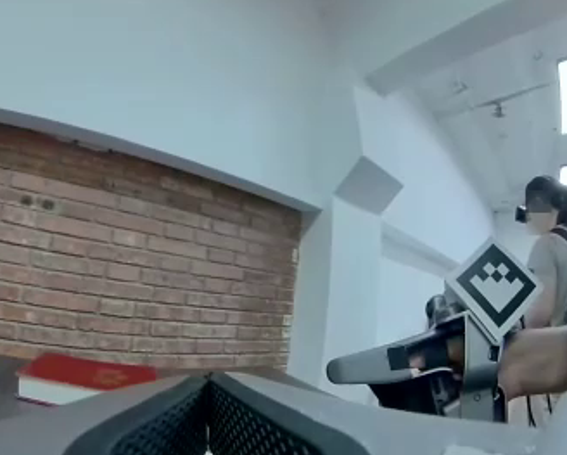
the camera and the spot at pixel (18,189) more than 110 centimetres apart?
no
